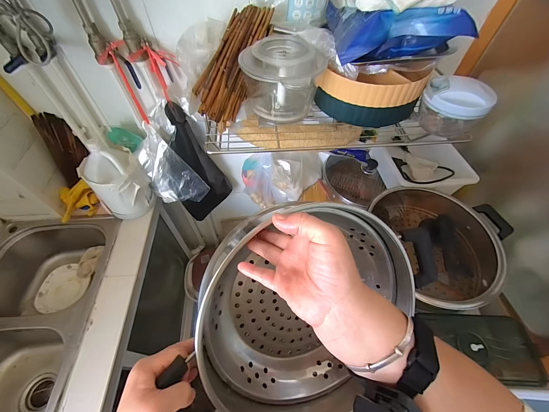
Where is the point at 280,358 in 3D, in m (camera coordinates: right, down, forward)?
(0.010, 0.261, 0.416)

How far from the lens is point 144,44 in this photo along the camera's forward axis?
619 mm

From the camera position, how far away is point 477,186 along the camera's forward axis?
2.468 feet

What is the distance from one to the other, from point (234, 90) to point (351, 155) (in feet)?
1.182

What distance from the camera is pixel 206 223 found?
4.164 feet

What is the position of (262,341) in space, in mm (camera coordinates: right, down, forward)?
(-21, 226, 404)

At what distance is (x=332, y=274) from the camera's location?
0.203 meters

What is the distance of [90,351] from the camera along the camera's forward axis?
650 mm

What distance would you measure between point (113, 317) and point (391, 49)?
930 mm

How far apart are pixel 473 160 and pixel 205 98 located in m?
0.828

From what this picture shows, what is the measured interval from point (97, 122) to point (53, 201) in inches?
14.02

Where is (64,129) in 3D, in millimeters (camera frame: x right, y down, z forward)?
(-712, -259, 823)

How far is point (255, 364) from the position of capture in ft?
1.291

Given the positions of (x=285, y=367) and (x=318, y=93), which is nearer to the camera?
(x=285, y=367)

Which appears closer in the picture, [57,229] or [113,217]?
[113,217]

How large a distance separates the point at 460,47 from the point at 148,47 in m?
0.872

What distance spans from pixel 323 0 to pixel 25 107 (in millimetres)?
931

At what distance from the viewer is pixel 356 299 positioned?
202 mm

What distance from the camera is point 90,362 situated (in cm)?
63.2

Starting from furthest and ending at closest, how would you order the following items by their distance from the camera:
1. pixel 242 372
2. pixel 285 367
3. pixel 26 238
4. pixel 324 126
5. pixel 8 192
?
1. pixel 26 238
2. pixel 8 192
3. pixel 324 126
4. pixel 285 367
5. pixel 242 372

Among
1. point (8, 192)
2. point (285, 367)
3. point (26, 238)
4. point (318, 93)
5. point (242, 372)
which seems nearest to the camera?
point (242, 372)

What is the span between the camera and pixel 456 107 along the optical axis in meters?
0.445

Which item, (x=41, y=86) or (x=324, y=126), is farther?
(x=41, y=86)
